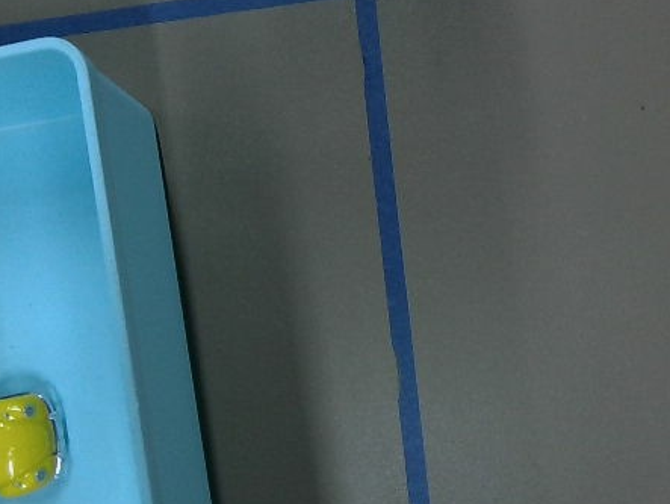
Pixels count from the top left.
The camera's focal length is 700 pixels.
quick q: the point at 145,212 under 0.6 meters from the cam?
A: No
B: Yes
B
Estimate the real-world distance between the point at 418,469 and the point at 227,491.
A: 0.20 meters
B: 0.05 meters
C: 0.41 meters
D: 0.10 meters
D
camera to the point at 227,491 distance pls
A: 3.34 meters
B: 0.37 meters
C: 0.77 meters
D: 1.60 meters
B
